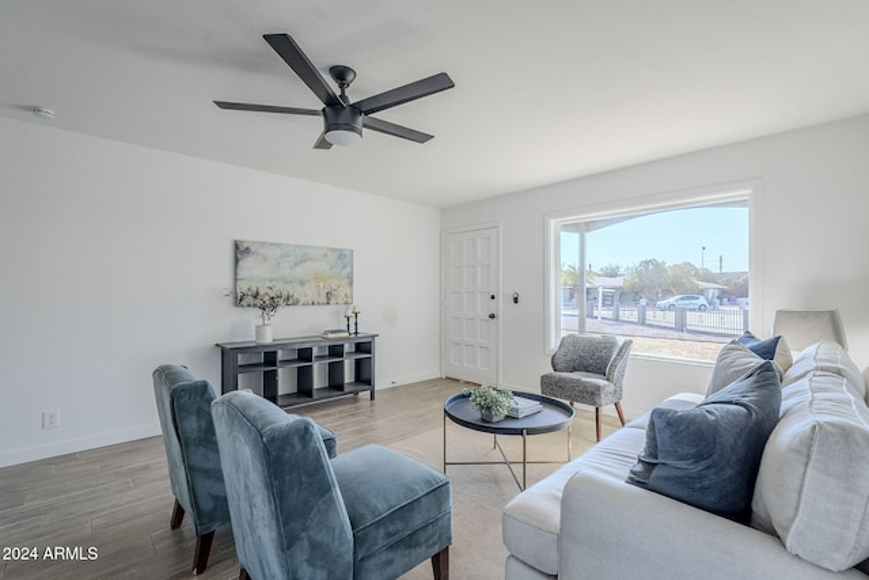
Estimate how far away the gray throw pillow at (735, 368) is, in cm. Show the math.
Edges: (705, 396), (762, 359)
Real span ≈ 35.2 cm
Span in pixels = sqrt((762 - 705)^2 + (396 - 359)^2) = 68 px
Focal length ≈ 400 px
Distance from the camera = focal length * real span / span in pixels = 400 * 35.2 / 68 = 207.1 cm
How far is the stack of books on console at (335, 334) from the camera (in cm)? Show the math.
Edges: (320, 334), (350, 333)
Real span ≈ 32.8 cm
Span in pixels = sqrt((350 - 320)^2 + (334 - 333)^2) = 30 px
Distance from the camera = focal length * real span / span in pixels = 400 * 32.8 / 30 = 437.3 cm
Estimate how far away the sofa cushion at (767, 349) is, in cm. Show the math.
Edges: (744, 331), (792, 363)
Real span ≈ 30.6 cm
Span in pixels = sqrt((792 - 744)^2 + (363 - 331)^2) = 58 px
Distance from the camera = focal length * real span / span in pixels = 400 * 30.6 / 58 = 211.0 cm
